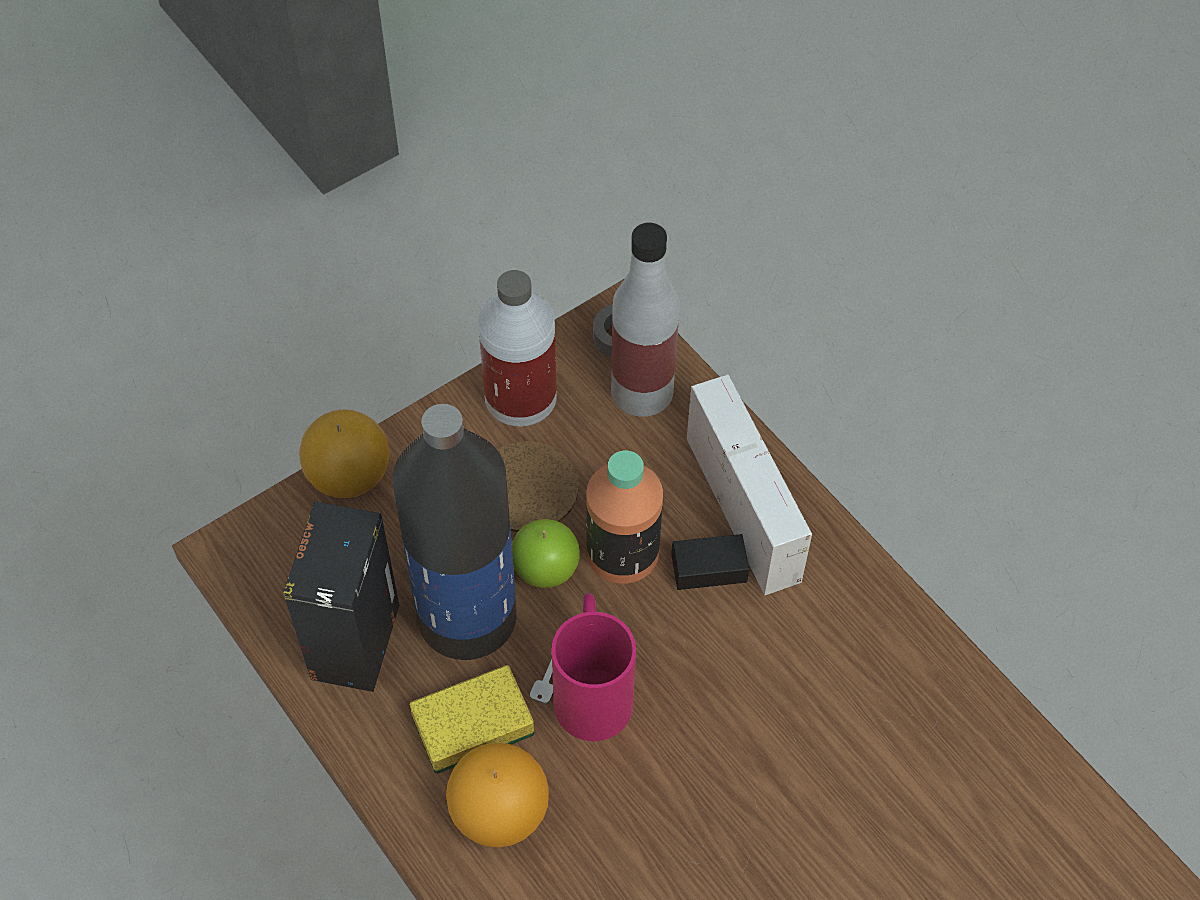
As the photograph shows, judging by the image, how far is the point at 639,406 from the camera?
163.2cm

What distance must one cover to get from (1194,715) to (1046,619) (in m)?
0.228

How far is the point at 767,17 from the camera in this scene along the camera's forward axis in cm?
302.0

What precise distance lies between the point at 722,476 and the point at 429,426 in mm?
372

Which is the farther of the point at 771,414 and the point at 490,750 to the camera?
the point at 771,414

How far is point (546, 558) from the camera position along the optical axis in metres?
1.504

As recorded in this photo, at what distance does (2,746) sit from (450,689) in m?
1.068

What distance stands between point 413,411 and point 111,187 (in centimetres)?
136.3

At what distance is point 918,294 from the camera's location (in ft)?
8.833

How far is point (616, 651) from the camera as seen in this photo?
1.454 metres

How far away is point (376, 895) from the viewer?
85.57 inches

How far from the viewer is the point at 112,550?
2439 mm

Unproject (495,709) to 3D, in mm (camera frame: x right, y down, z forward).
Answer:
(-88, 218, 1451)

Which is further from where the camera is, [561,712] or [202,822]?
[202,822]

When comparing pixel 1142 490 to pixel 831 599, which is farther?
pixel 1142 490

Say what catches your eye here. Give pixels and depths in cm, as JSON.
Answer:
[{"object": "coaster", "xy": [538, 483], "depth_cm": 160.1}, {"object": "box", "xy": [747, 484], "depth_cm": 150.2}]

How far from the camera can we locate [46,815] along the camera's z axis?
2.228 metres

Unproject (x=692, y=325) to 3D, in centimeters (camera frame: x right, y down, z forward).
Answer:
(14.2, -19.1, 265.8)
